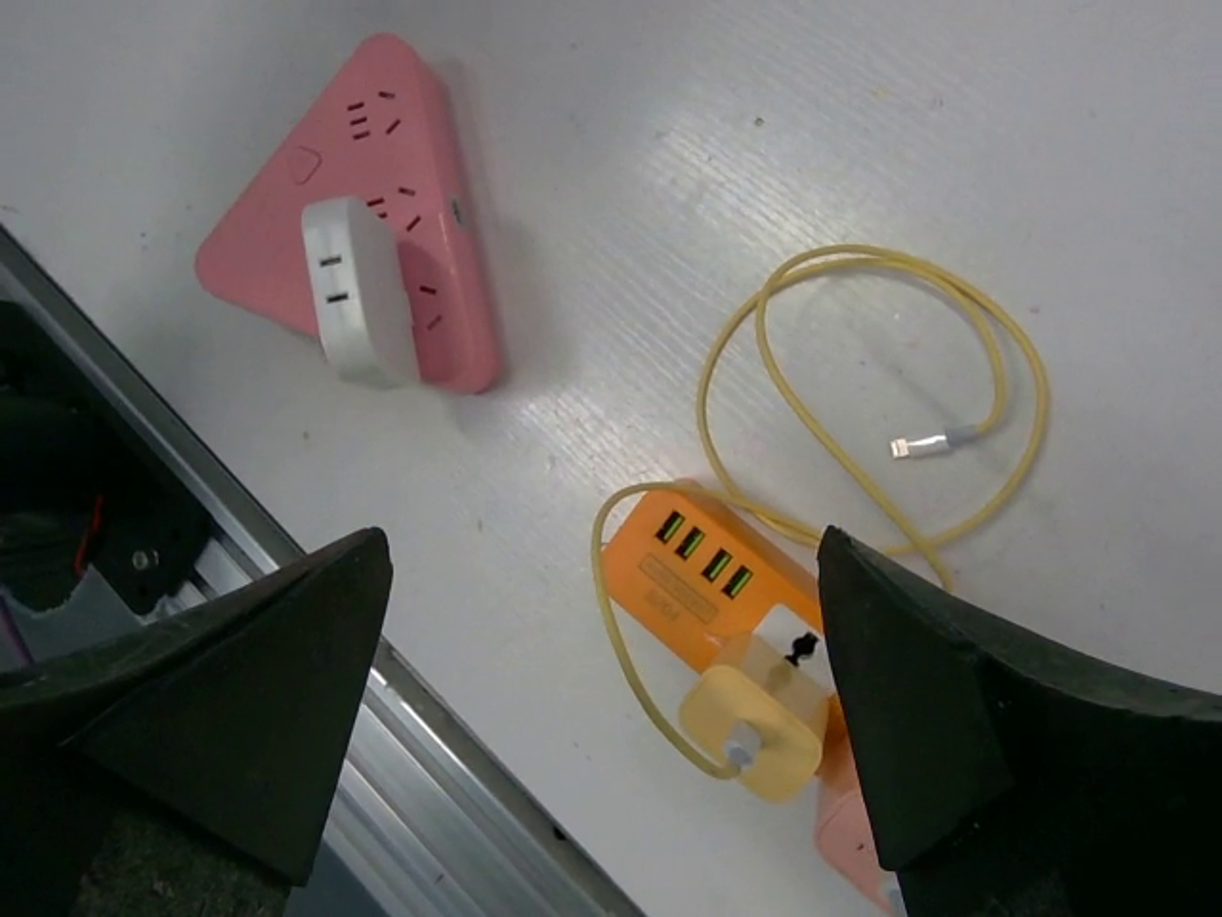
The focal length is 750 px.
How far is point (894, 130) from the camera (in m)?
0.274
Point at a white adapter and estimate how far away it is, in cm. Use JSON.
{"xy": [358, 287], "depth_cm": 25.0}
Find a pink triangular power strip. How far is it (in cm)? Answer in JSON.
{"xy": [382, 134], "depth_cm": 30.9}
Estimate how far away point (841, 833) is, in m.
0.218
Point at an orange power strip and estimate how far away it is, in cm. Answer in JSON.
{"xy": [697, 574], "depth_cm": 27.5}
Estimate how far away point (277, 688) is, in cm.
10.3
